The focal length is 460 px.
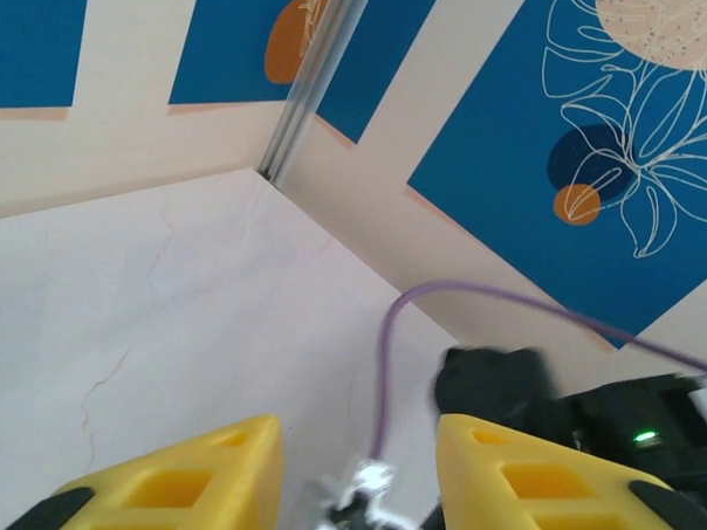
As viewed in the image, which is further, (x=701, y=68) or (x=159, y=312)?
(x=701, y=68)

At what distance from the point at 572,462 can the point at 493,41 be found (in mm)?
690

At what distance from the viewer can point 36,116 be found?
0.457 meters

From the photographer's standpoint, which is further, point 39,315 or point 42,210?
point 42,210

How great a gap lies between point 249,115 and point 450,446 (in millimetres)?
734

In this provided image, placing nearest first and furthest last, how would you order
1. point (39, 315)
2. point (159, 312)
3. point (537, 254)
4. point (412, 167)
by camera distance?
point (39, 315), point (159, 312), point (537, 254), point (412, 167)

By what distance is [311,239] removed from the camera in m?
0.749

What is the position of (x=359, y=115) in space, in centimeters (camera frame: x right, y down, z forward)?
(1.1, -25.2, 77.6)

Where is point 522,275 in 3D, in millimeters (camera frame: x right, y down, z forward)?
(267, 17, 725)

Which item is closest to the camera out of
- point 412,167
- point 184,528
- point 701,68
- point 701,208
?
point 184,528

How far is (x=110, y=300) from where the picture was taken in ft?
1.582

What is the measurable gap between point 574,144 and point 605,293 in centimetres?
22.2

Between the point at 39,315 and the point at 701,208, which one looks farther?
the point at 701,208

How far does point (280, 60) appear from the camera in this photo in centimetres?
70.6

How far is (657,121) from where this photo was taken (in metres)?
0.581

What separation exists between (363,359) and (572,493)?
53.9cm

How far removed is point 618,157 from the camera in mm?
614

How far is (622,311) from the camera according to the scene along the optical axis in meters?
0.670

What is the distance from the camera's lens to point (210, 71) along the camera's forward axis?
60.5 cm

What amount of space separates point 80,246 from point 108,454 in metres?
0.250

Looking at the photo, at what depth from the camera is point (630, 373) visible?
2.265 feet

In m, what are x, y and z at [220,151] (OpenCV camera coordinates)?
(-0.213, -0.182, 0.738)

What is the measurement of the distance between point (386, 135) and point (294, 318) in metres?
0.357
